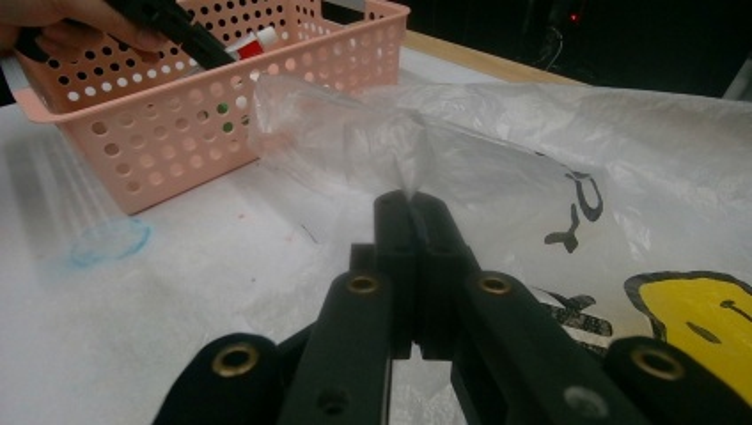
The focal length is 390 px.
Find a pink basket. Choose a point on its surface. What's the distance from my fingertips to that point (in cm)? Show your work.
Where the fingertips would meet: pixel (405, 234), depth ~ 11.2 cm
Pink basket: pixel (153, 121), depth ~ 24.6 cm
Ahead = object depth - fingertip depth = 24.6 - 11.2 = 13.4 cm
Right of the fingertips ~ -15.1 cm
Down from the fingertips ~ -6.5 cm
Total distance = sqrt(ahead**2 + right**2 + down**2) = sqrt(13.4**2 + (-15.1)**2 + (-6.5)**2) = 21.2 cm
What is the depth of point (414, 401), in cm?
16.9
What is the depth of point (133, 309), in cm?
21.4
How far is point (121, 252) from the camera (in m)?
0.247
